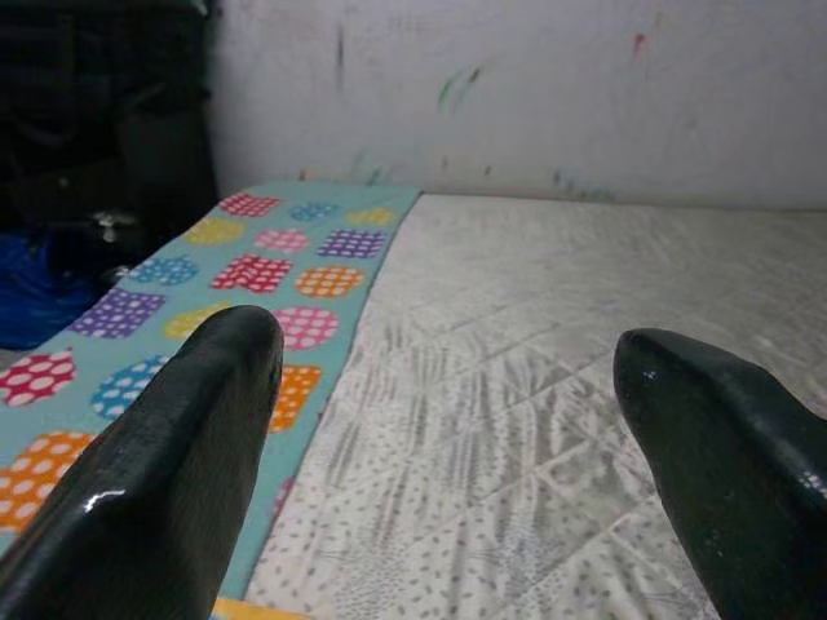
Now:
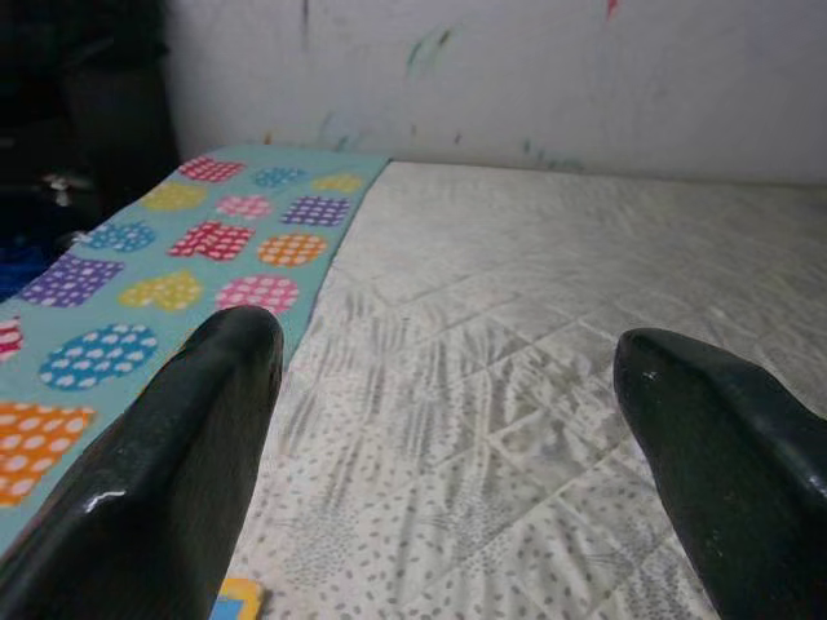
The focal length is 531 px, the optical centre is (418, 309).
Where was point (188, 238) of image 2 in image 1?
[229, 271]
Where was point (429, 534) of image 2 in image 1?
[481, 569]
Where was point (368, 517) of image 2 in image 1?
[418, 550]
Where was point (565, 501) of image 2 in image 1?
[619, 536]
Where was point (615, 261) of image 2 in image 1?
[653, 290]
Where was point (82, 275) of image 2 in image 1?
[129, 308]
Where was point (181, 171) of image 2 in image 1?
[221, 206]
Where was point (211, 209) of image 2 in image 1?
[250, 243]
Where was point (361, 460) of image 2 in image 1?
[407, 492]
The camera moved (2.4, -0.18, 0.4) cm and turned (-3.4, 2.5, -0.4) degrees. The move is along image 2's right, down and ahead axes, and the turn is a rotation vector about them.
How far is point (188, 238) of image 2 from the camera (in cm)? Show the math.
Same point in image 1: (229, 271)
Lens distortion: small
Corrected for the turn = (229, 271) rotated by (3.4, -2.5, 0.4) degrees = (202, 237)
Disparity in x = 202 - 188 = 14 px
Pixels from centre = 202 - 418 = -216 px
Depth = (focal length * move right - pixels from centre * move ahead) / disparity = (531 * 2.4 - (-216) * 0.4) / 14 = (1274.4 - (-86.4)) / 14 = 1360.8 / 14 = 97.2 cm
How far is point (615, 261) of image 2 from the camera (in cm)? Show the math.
Same point in image 1: (653, 290)
Lens distortion: small
Corrected for the turn = (653, 290) rotated by (3.4, -2.5, 0.4) degrees = (627, 261)
Disparity in x = 627 - 615 = 12 px
Pixels from centre = 627 - 418 = 209 px
Depth = (focal length * move right - pixels from centre * move ahead) / disparity = (531 * 2.4 - 209 * 0.4) / 12 = (1274.4 - 83.6) / 12 = 1190.8 / 12 = 99.2 cm
